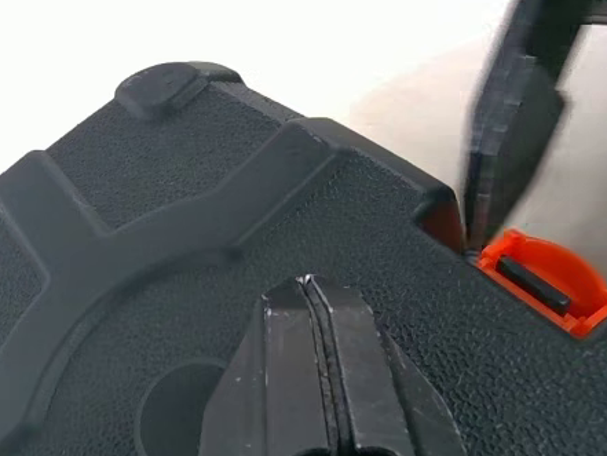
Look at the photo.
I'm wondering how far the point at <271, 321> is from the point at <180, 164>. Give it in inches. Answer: about 3.0 in
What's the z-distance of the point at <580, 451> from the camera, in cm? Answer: about 8.3 cm
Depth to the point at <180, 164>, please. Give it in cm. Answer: about 14.0 cm
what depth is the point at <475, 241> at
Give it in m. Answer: about 0.141 m
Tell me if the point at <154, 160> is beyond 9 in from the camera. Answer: no
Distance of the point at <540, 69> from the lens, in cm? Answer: about 13.6 cm
